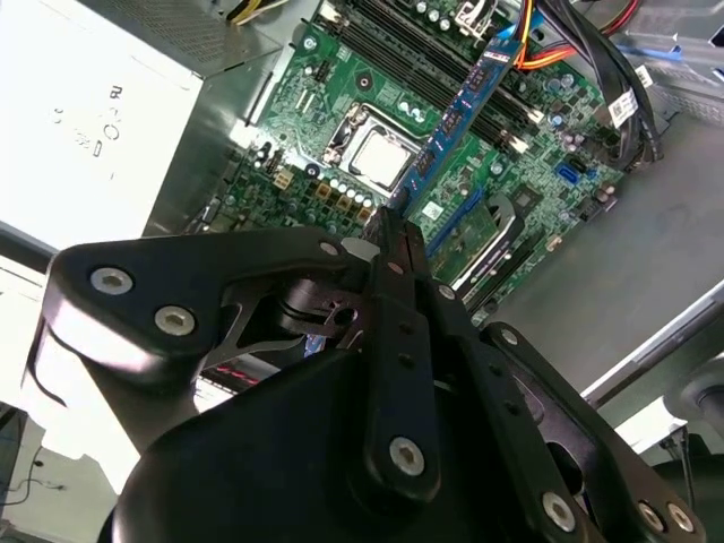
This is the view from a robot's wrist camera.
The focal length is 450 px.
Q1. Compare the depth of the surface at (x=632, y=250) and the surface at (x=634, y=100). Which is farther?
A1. surface at (x=632, y=250)

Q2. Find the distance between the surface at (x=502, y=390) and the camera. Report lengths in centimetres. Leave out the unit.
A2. 9.0

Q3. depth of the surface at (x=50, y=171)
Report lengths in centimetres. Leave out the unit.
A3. 19.8

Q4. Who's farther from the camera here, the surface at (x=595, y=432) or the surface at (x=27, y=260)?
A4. surface at (x=27, y=260)

